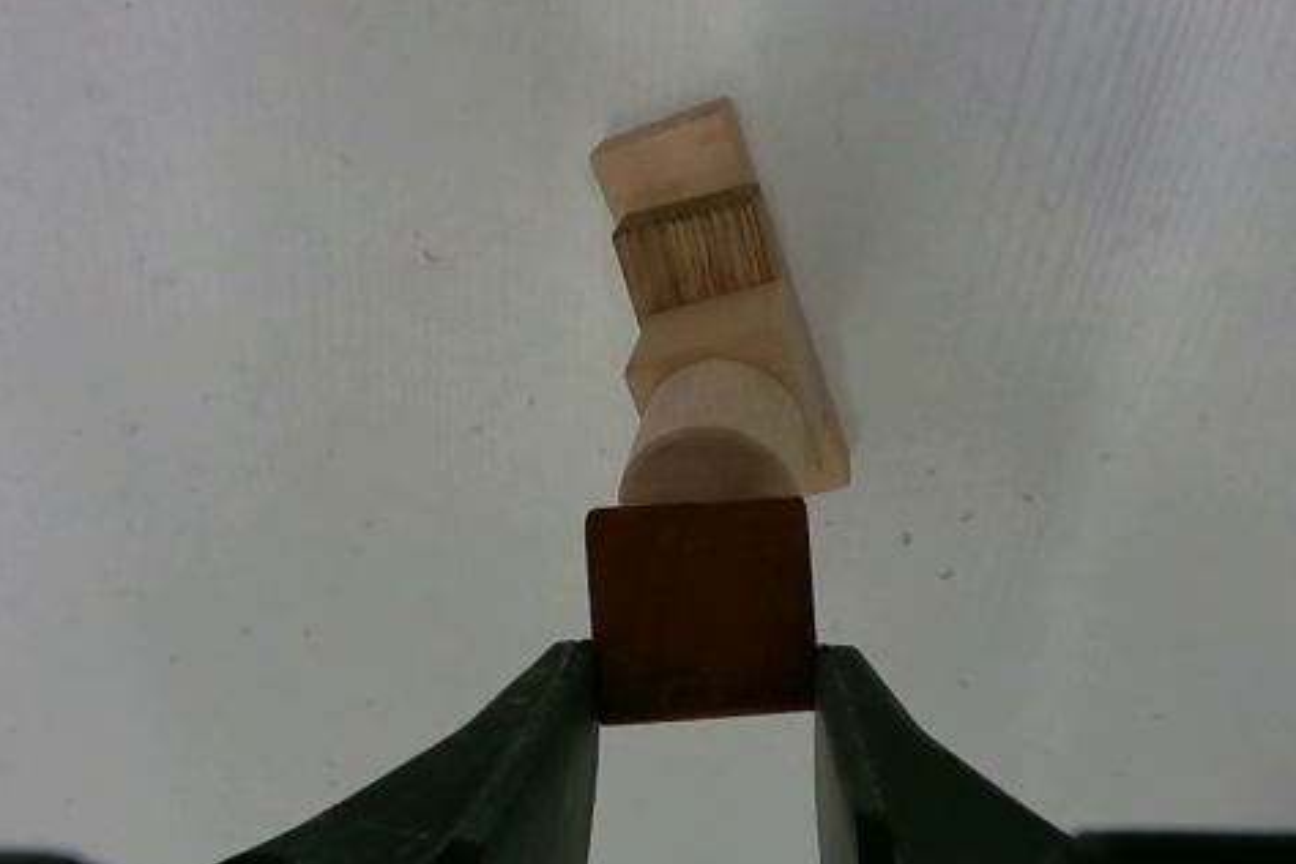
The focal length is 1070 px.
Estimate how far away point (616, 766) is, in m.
0.329
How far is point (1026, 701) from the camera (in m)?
0.309
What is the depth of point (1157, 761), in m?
0.318
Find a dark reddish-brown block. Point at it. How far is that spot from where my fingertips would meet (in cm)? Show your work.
Where the fingertips would meet: at (696, 720), depth ~ 14.8 cm
Dark reddish-brown block: at (704, 624), depth ~ 14.6 cm
Forward = object depth - fingertip depth = 14.6 - 14.8 = -0.2 cm
Right of the fingertips ~ 0.1 cm
Down from the fingertips ~ -1.3 cm
Total distance = sqrt(forward**2 + right**2 + down**2) = sqrt((-0.2)**2 + 0.1**2 + (-1.3)**2) = 1.3 cm
